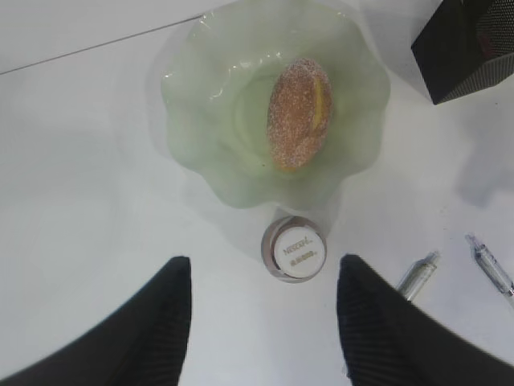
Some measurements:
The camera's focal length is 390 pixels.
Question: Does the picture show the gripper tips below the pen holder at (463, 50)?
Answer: Yes

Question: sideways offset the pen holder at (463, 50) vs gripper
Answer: Right 6.9 inches

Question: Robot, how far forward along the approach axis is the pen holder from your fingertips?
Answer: 10.3 inches

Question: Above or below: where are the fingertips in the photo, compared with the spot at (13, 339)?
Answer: Above

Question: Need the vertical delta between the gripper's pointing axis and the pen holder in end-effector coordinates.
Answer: Up 2.1 inches

